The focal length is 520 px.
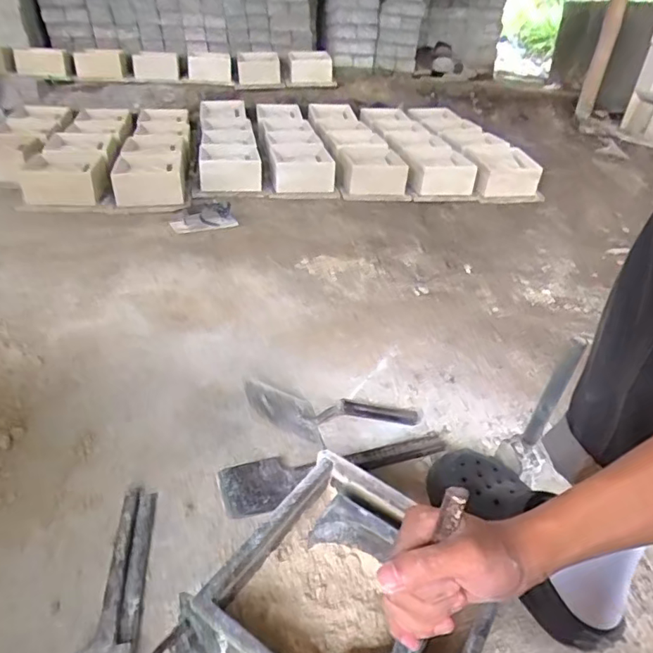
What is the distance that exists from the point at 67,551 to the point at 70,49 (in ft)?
6.734

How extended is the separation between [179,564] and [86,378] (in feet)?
1.295

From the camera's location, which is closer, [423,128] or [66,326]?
[66,326]

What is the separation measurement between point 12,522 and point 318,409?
1.462 feet

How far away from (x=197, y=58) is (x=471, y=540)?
7.868 feet

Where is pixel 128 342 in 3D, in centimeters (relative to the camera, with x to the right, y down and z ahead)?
(-36.9, 2.9, 97.1)

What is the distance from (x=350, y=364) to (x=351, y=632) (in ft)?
1.738

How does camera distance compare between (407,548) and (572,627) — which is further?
(572,627)

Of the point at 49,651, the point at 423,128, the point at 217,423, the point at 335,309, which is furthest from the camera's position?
the point at 423,128

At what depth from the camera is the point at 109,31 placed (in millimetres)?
1943

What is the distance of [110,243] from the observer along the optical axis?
1.295 meters

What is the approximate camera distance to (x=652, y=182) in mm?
2407

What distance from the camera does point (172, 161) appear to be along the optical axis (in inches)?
61.88

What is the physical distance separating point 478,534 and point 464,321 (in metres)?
0.871

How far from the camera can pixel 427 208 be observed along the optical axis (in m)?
1.861

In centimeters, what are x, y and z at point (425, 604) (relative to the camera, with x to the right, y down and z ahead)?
(6.4, 17.9, 33.6)

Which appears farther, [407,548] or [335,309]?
[335,309]

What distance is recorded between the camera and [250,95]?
249.9 centimetres

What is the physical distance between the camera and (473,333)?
114.4cm

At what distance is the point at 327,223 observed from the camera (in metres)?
1.593

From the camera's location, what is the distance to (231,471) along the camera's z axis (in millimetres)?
709

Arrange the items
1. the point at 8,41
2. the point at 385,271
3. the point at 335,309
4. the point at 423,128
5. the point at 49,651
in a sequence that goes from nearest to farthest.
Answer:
1. the point at 49,651
2. the point at 335,309
3. the point at 385,271
4. the point at 8,41
5. the point at 423,128

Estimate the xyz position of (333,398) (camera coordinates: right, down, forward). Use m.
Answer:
(0.013, 0.123, 0.887)
